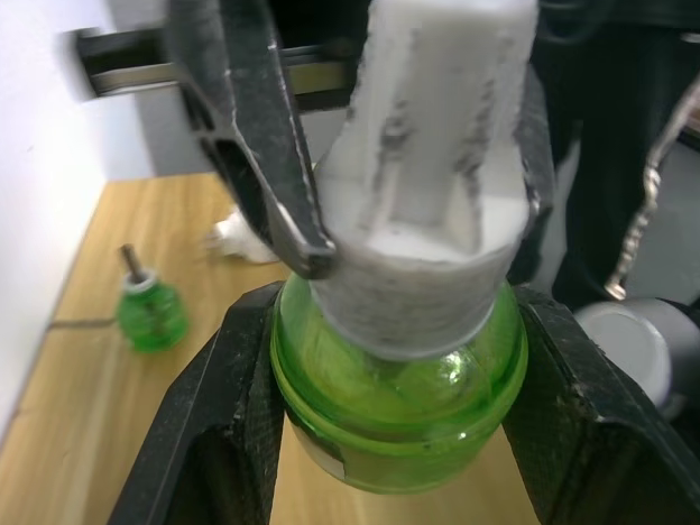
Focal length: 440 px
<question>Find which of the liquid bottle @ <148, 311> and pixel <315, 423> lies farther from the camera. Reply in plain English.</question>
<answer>As for the liquid bottle @ <148, 311> and pixel <315, 423>, the farther away is the liquid bottle @ <148, 311>.</answer>
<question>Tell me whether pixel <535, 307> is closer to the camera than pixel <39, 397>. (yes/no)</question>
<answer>yes</answer>
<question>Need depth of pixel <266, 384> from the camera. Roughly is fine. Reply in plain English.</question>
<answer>Pixel <266, 384> lies at roughly 7 cm from the camera.</answer>
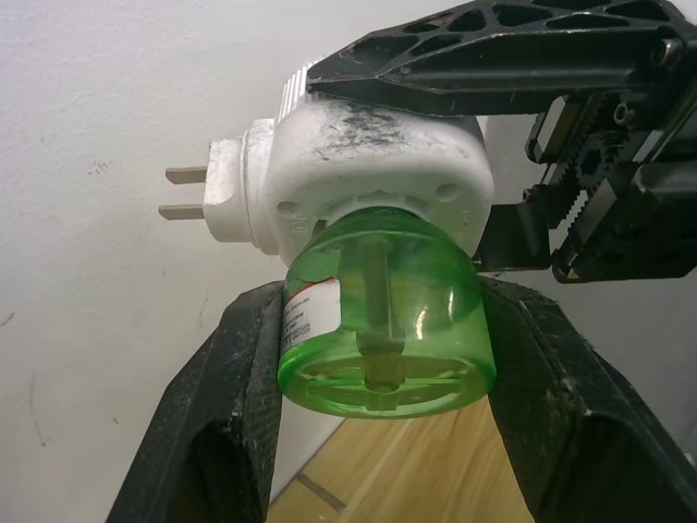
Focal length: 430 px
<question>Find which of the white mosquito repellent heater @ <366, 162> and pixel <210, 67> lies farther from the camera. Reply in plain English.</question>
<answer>As for the white mosquito repellent heater @ <366, 162> and pixel <210, 67>, the farther away is pixel <210, 67>.</answer>
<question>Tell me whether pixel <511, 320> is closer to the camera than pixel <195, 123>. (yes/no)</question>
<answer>yes</answer>
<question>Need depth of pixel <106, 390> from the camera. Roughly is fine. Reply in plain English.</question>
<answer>Pixel <106, 390> lies at roughly 22 cm from the camera.</answer>
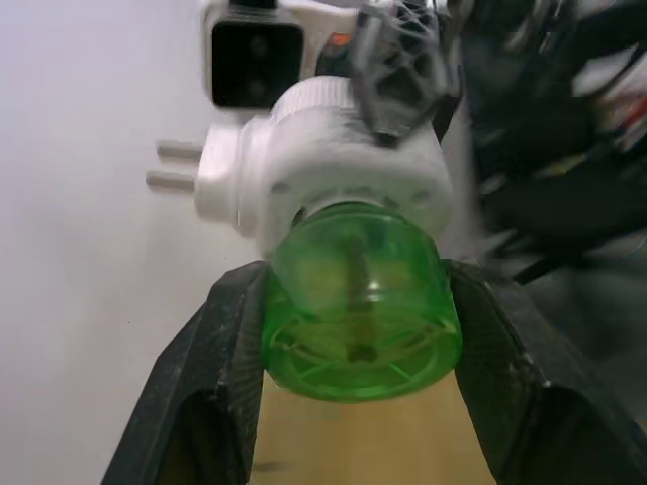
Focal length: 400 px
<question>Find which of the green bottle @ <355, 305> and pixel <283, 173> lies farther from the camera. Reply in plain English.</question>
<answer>As for the green bottle @ <355, 305> and pixel <283, 173>, the farther away is pixel <283, 173>.</answer>
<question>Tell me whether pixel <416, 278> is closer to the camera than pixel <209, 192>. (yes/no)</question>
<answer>yes</answer>
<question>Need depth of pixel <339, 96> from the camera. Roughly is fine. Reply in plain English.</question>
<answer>Pixel <339, 96> lies at roughly 10 cm from the camera.</answer>
